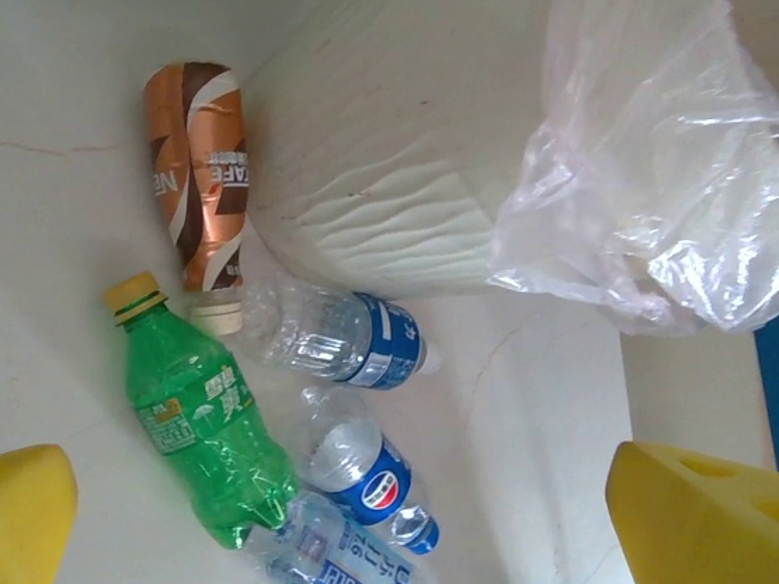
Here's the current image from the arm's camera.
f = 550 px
Which way — right or left — should the gripper move to back off from the brown bottle at column 204, row 191? Right
For the green bottle at column 197, row 423 to end up horizontally centred in the image, which way sideways does it need to move? Right
Is advancing the gripper 20 cm too little to take its fingertips up to the green bottle at column 197, row 423? Write 1 for yes and 0 for no. 0
To get the green bottle at column 197, row 423 onto the brown bottle at column 204, row 191, is the required image direction down or up? Up
